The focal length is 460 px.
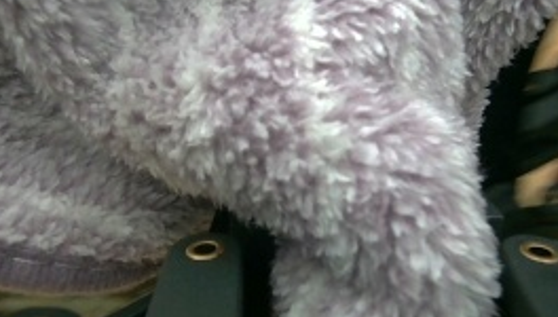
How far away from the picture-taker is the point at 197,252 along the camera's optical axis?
75 millimetres

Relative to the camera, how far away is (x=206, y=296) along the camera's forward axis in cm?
6.4

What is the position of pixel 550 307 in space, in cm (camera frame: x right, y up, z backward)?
(3.5, -1.9, -5.7)

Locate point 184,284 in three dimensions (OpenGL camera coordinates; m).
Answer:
(-0.013, -0.018, -0.066)

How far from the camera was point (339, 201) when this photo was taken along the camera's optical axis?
0.201ft

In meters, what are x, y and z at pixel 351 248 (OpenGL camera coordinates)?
(0.010, -0.012, -0.063)

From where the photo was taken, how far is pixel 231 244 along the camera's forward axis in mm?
74

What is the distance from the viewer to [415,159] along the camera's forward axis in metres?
0.061

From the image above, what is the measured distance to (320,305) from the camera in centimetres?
6.7

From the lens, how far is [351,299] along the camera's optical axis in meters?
0.065

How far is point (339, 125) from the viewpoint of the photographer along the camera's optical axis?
0.061 m

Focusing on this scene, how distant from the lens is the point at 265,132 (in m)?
0.063
